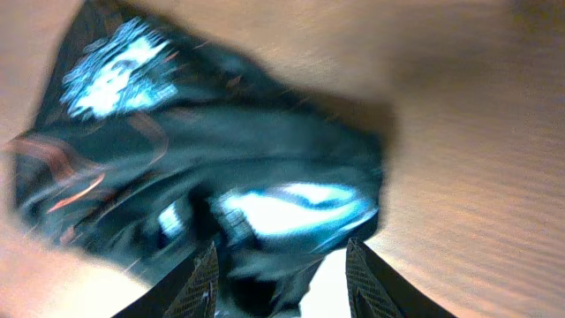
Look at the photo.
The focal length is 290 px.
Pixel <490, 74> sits 0.15 metres from the camera.
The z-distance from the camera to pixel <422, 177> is 0.17 metres.
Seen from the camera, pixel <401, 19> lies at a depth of 0.16 metres.
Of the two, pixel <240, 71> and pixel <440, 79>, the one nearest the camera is pixel <440, 79>.
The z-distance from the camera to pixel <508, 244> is 0.16 metres.
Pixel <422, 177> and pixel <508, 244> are 0.06 metres apart.
